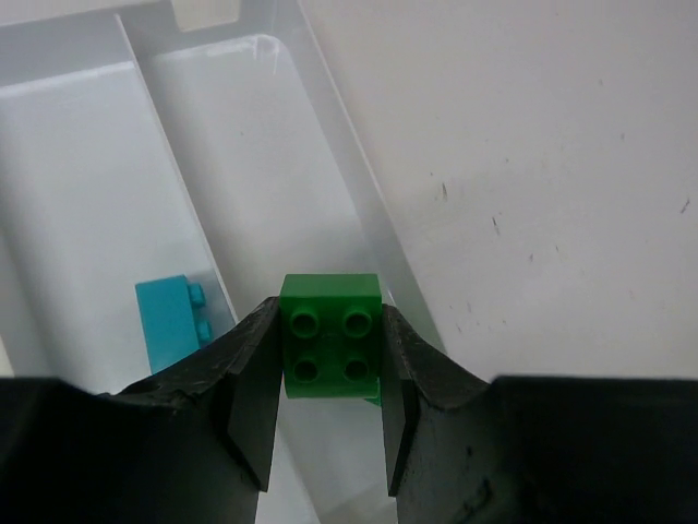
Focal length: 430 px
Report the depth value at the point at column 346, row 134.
Maybe 23.4 cm.
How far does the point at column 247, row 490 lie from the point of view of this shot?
Somewhere near 9.3 cm.
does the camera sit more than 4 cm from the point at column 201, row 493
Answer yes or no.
Yes.
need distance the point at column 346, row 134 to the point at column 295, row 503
My estimate is 18.7 cm.
